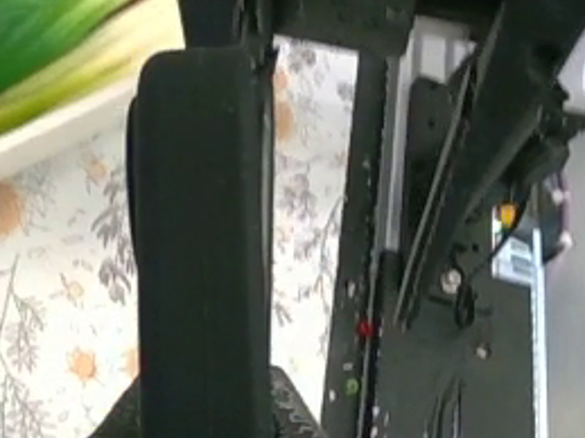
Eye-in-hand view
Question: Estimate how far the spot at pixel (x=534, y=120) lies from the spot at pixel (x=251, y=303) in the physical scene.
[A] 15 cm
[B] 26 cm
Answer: A

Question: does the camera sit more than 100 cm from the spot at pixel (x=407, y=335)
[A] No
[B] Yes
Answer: A

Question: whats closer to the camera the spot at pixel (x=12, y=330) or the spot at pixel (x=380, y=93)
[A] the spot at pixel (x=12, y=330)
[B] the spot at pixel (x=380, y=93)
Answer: A

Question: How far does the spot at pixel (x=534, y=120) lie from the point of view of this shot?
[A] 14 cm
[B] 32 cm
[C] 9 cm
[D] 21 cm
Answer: D

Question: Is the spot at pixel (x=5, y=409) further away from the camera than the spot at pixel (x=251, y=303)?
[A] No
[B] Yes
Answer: B

